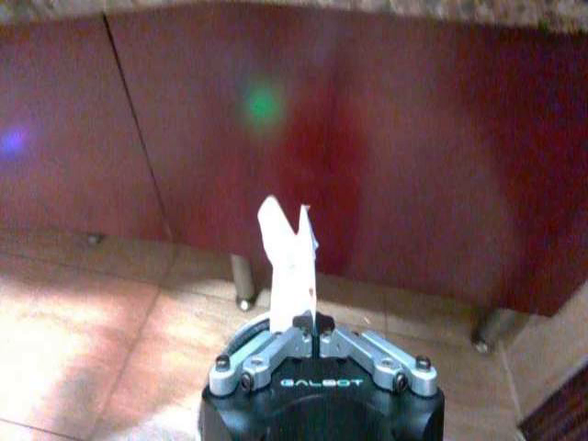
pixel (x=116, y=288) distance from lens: 0.816m
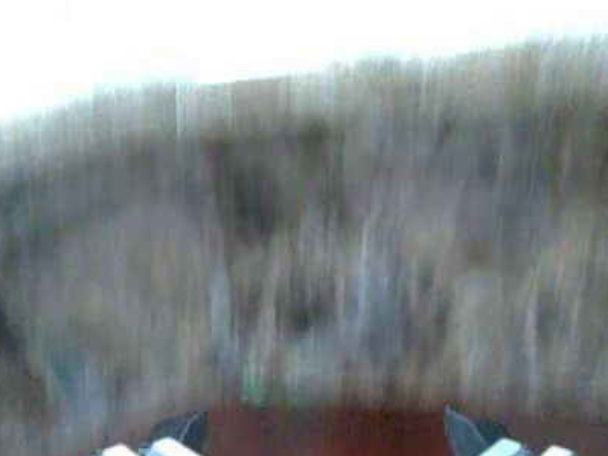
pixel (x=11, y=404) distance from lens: 0.345m
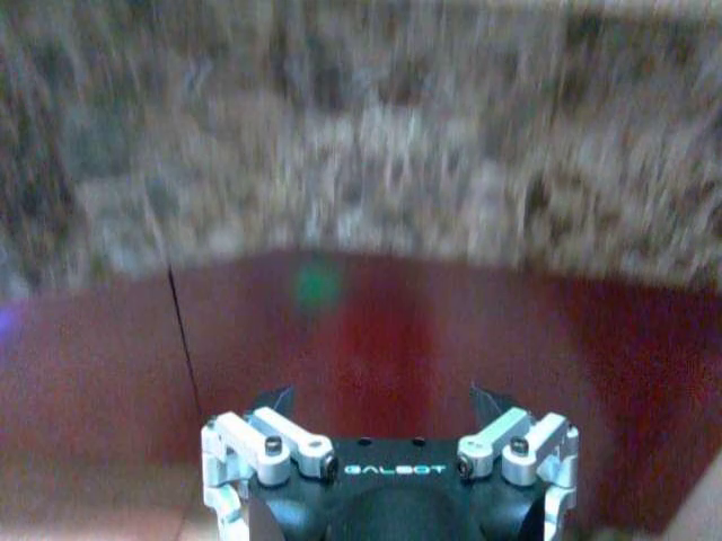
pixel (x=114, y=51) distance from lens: 0.256m
